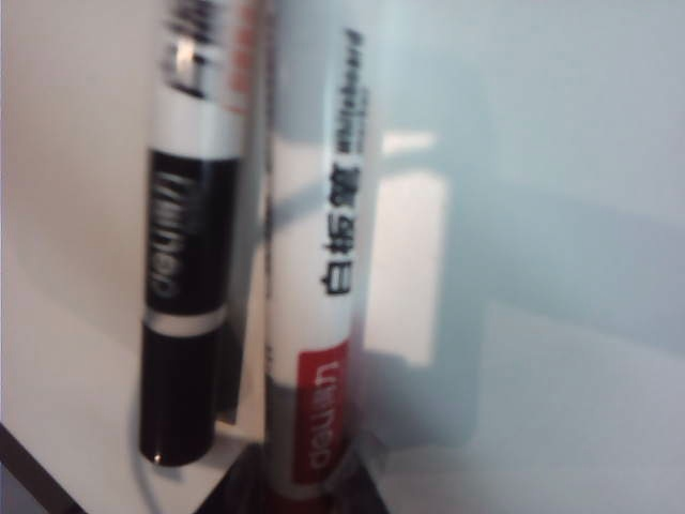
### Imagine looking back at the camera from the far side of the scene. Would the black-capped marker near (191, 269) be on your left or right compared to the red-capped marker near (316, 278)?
Right.

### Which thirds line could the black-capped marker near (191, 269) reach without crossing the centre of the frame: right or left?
Left.

